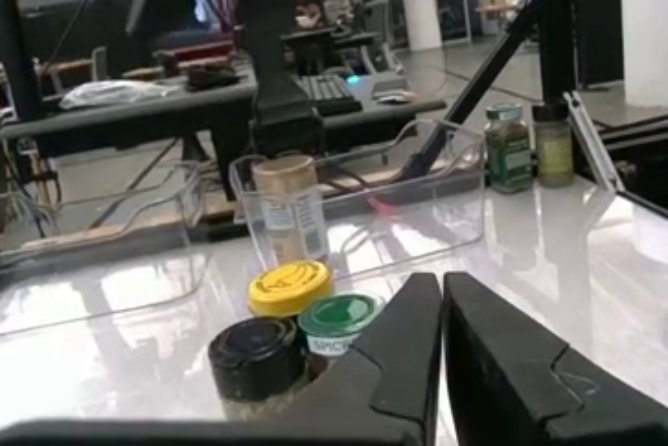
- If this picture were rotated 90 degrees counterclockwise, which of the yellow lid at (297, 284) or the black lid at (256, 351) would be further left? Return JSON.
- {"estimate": "the yellow lid"}
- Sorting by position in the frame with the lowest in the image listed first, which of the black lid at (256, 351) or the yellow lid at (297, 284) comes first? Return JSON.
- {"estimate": "the black lid"}
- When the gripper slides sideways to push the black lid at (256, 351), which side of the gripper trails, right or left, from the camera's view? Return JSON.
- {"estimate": "right"}
